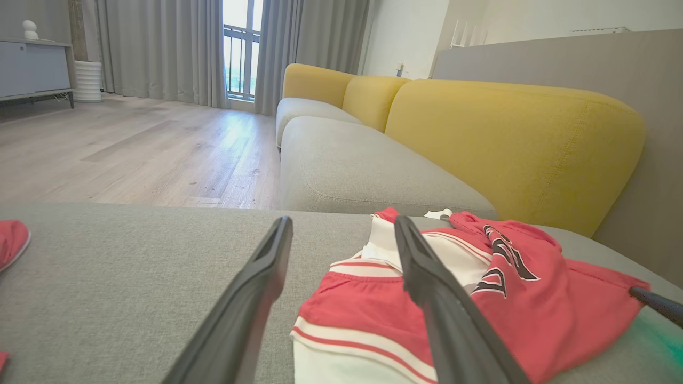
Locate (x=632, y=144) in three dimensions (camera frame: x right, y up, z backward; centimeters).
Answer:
(74.6, 15.3, -63.0)

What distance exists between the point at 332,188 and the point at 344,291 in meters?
0.382

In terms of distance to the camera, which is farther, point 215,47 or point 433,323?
point 215,47

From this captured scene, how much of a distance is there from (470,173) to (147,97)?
361.7cm

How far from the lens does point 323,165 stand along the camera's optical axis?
2.259 ft

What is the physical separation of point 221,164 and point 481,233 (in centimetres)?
149.8

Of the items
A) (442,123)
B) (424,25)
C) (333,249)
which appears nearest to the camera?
(333,249)

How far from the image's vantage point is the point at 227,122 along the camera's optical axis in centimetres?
252.9

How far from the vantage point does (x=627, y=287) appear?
301 mm

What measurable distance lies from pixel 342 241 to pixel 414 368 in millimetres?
169

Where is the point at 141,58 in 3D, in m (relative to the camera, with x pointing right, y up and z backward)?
(-2.240, 1.631, -2.814)

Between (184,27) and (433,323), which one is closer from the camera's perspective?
(433,323)

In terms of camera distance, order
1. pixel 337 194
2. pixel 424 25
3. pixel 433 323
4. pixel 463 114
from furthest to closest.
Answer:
pixel 424 25
pixel 463 114
pixel 337 194
pixel 433 323

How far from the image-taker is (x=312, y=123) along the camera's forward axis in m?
1.233

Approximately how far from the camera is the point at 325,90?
2.563 m

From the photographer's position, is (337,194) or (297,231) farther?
(337,194)

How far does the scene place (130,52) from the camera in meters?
2.765

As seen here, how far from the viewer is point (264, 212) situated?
0.379 metres

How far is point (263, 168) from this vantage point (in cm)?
157.7

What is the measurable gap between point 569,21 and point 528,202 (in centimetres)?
110.2

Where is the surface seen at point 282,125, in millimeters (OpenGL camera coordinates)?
(-380, 502, -1659)

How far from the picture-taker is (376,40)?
2767 millimetres

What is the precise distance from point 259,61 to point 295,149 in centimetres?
280.0
